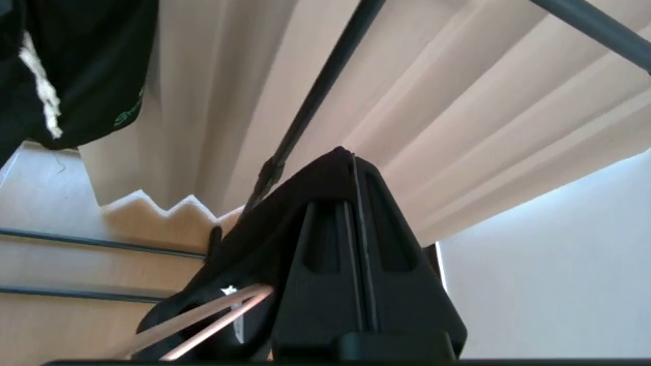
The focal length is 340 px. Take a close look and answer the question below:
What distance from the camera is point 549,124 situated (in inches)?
32.04

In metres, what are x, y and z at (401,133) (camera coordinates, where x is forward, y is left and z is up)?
(0.845, -0.190, 0.125)

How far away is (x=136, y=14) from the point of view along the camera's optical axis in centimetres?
44.7

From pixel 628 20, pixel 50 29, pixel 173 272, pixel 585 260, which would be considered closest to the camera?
pixel 50 29

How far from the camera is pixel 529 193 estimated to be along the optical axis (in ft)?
3.619

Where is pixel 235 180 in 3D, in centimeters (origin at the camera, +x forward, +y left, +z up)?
(101.0, 27.3, 0.9)

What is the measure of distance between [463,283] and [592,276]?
478 millimetres

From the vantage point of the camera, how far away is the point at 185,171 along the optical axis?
1.048m

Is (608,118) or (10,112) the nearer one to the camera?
(10,112)

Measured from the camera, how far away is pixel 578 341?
37.41 inches

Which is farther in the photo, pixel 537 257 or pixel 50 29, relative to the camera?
pixel 537 257

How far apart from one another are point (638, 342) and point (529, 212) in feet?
1.454

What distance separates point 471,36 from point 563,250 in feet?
2.586

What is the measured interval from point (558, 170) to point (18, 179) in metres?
1.687

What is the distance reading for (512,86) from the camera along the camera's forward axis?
0.699 metres

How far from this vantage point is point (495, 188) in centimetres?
111.5

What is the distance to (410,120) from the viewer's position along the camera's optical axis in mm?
802

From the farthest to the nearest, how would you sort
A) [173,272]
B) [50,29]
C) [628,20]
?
[173,272] → [628,20] → [50,29]

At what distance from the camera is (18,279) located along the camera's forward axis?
94.1 centimetres

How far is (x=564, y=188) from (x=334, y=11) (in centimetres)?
95.2

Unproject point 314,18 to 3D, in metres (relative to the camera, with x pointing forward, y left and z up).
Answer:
(0.552, 0.019, 0.275)

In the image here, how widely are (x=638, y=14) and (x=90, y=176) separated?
1.290 metres

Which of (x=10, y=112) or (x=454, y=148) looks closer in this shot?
(x=10, y=112)
